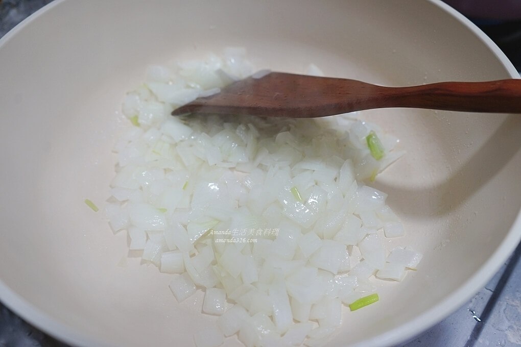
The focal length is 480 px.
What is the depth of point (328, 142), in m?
0.25
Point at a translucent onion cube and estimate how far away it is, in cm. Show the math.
Pixel: (280, 303)
Edge pixels: (277, 276), (284, 330)
Size in the image = √((284 - 277)² + (330 - 276)²) = 54 px
Real size ≈ 2.2 cm
Depth = focal length · real size / size in the image = 480 · 2.2 / 54 = 19.6 cm
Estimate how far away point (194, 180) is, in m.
0.24
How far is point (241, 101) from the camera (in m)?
0.24
